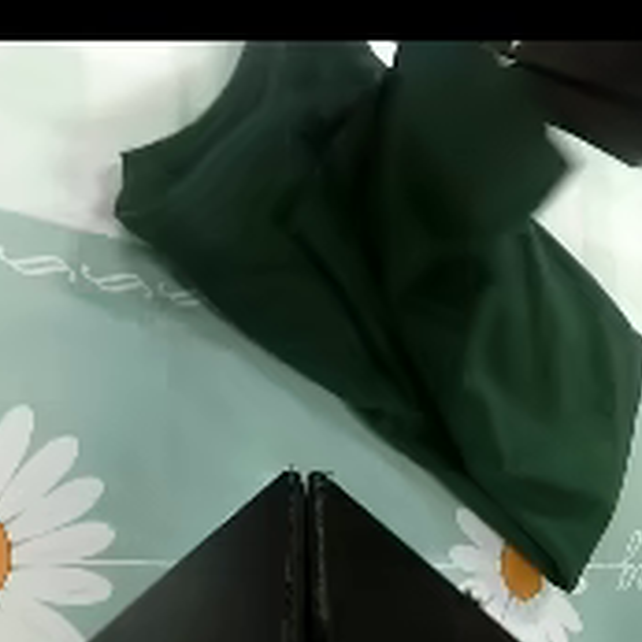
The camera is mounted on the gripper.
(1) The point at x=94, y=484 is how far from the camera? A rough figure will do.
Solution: 35 centimeters.
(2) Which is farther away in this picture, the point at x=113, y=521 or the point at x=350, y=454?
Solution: The point at x=350, y=454.
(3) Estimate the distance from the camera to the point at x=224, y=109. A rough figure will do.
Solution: 43 centimeters.
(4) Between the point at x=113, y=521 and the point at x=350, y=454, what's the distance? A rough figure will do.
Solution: 13 centimeters.
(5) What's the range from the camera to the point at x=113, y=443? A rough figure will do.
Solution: 36 centimeters.
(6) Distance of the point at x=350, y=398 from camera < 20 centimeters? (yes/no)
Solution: No.
